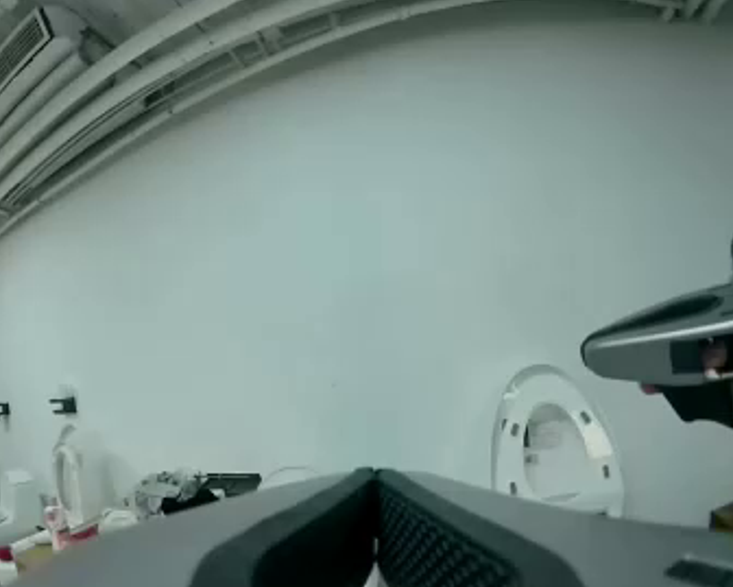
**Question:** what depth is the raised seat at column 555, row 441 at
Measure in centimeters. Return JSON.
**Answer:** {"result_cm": 90.3}

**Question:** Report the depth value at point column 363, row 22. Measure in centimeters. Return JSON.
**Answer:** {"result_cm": 118.8}

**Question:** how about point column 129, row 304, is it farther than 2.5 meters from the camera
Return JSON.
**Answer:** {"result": false}

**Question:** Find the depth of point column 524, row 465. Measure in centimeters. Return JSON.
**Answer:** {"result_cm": 86.3}

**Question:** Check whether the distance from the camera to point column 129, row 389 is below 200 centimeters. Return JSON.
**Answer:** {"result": true}

